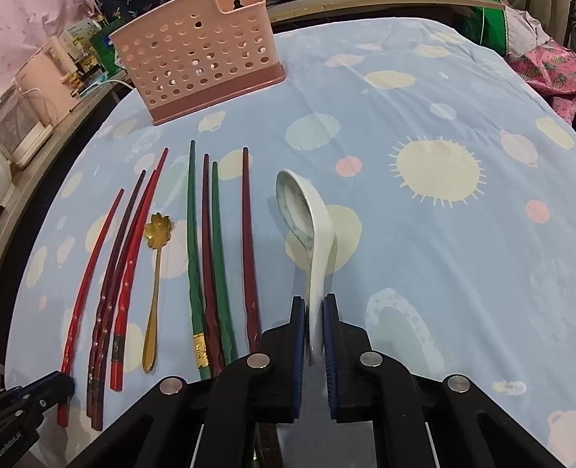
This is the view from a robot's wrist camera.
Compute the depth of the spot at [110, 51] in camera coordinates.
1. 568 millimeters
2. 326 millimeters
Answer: 1.
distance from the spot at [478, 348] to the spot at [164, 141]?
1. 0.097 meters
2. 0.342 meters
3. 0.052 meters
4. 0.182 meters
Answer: 2.
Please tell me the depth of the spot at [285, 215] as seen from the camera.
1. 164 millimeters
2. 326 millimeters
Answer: 1.
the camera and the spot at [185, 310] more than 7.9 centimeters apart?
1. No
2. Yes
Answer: 2.
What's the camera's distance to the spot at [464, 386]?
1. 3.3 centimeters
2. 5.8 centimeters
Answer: 2.
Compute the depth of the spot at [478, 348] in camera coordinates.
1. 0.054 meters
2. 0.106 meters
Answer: 2.
